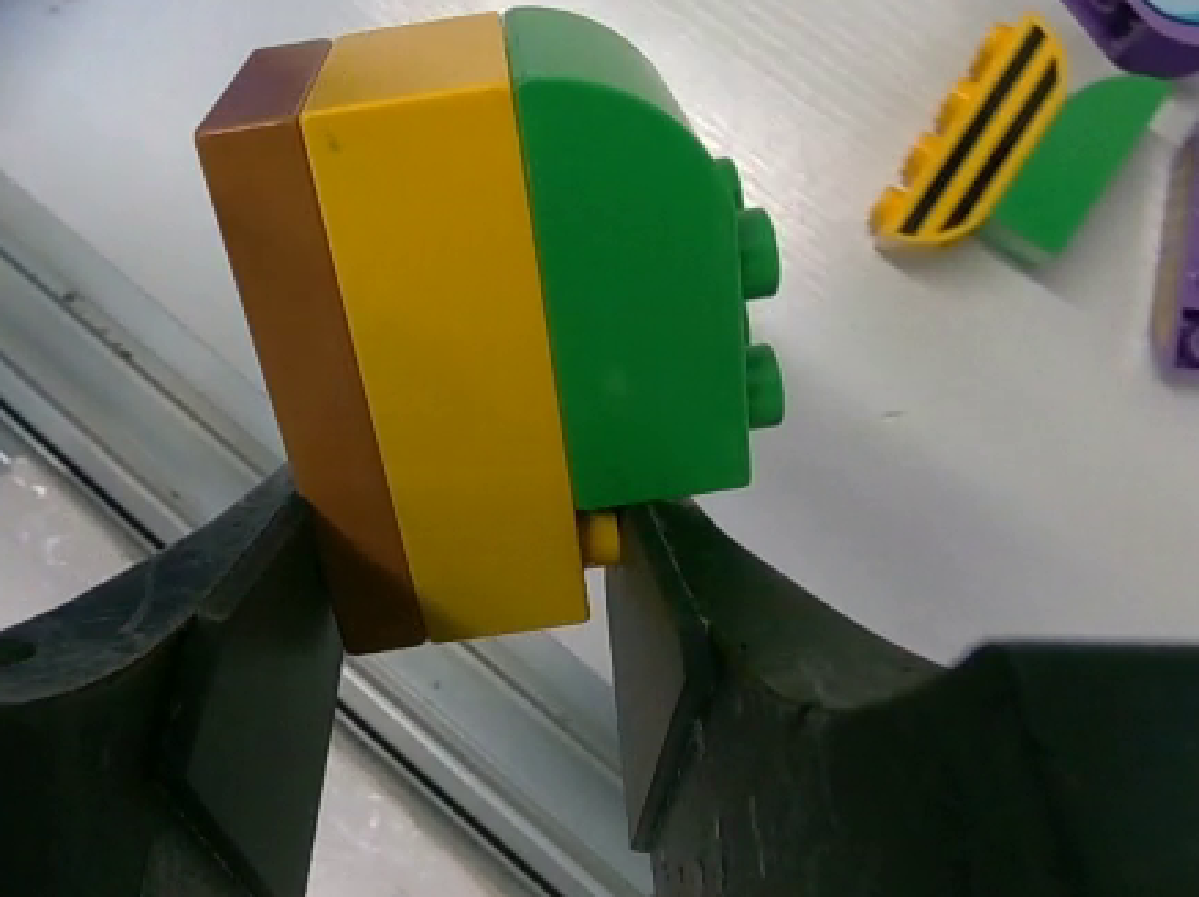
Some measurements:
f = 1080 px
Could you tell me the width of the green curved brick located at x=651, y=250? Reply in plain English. The physical width of the green curved brick located at x=651, y=250 comes out to 2.3 centimetres.
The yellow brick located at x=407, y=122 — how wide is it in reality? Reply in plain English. The real-world width of the yellow brick located at x=407, y=122 is close to 1.8 centimetres.
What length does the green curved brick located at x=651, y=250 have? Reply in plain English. The span of the green curved brick located at x=651, y=250 along its longest direction is 4.8 centimetres.
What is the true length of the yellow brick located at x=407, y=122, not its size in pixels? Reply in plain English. The longest visible dimension of the yellow brick located at x=407, y=122 is 6.7 centimetres.
